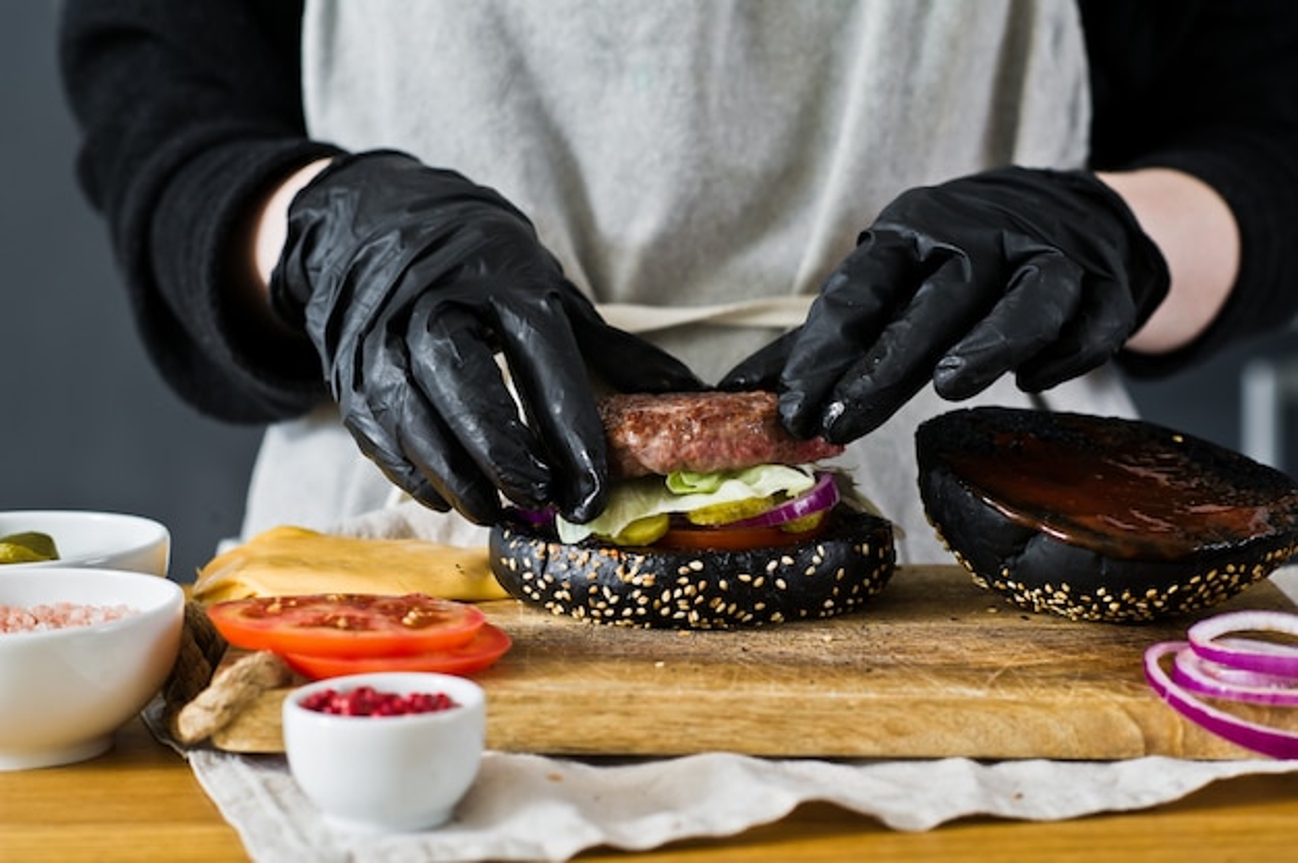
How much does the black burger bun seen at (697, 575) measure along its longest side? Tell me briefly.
Estimated 11.3 cm.
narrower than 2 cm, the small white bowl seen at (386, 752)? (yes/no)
no
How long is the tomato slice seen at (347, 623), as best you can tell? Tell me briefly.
Roughly 7.1 cm at its longest.
